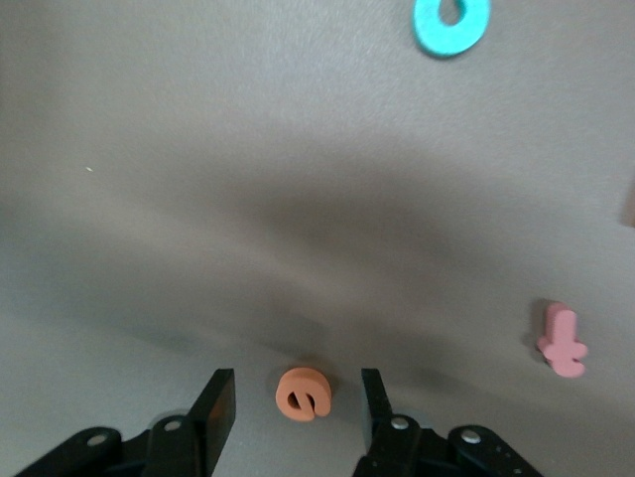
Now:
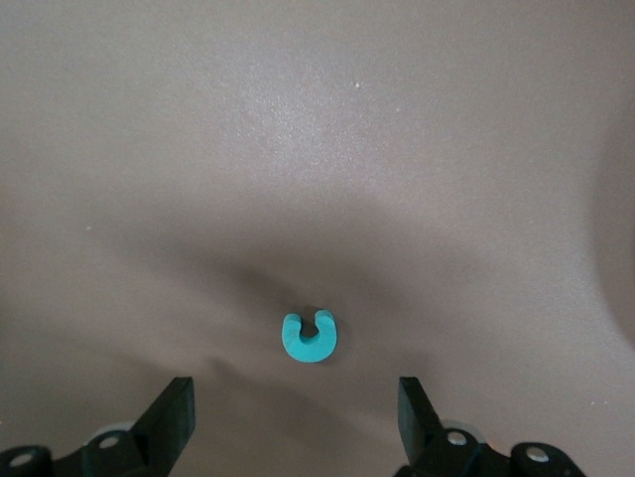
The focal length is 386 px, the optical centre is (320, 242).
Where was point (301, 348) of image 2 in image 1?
[440, 27]
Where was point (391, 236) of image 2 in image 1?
out of view
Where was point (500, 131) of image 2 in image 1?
out of view
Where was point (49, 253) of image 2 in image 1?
out of view
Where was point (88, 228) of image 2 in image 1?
out of view
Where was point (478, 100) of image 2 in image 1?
out of view
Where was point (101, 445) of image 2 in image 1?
on the gripper
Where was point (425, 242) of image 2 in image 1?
out of view
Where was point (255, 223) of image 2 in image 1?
out of view
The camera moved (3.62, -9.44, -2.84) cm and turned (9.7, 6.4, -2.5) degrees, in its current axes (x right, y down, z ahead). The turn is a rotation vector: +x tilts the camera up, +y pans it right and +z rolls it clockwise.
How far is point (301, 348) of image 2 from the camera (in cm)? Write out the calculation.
Match in image 1: (440, 27)
Lens distortion: small
Without the rotation = (440, 27) rotated by (-9.7, -6.4, 2.5) degrees = (394, 114)
Parallax in y = 114 - 348 = -234 px
Pixels from centre = 114 - 242 = -128 px
Depth = (focal length · move down - pixels from centre · move ahead) / parallax = (386 · (-9.44) - (-128) · (-2.84)) / (-234) = (-3643.84 - 363.52) / (-234) = -4007.36 / (-234) = 17.1 cm
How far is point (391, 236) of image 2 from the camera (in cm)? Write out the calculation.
Match in image 1: out of view, so can't triangulate
Estimated depth ≈ 17.2 cm
